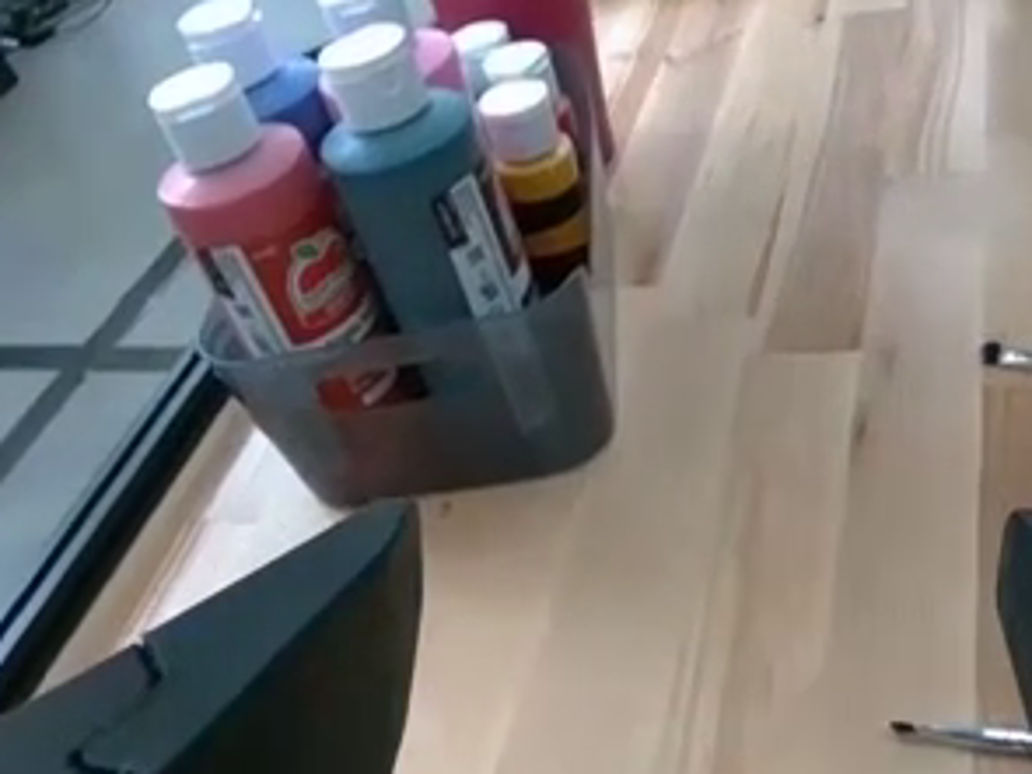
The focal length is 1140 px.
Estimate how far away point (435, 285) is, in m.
0.369
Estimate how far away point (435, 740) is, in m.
0.349
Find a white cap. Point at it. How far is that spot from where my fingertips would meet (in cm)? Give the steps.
Where the fingertips would meet: at (717, 580), depth ≈ 11.0 cm
White cap: at (197, 103), depth ≈ 34.0 cm
Forward = object depth − fingertip depth = 34.0 − 11.0 = 23.0 cm
Right of the fingertips ≈ -13.5 cm
Down from the fingertips ≈ -10.3 cm
Straight-line distance = √(forward² + right² + down²) = √(23.0² + (-13.5)² + (-10.3)²) = 28.6 cm
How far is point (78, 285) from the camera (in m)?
2.409
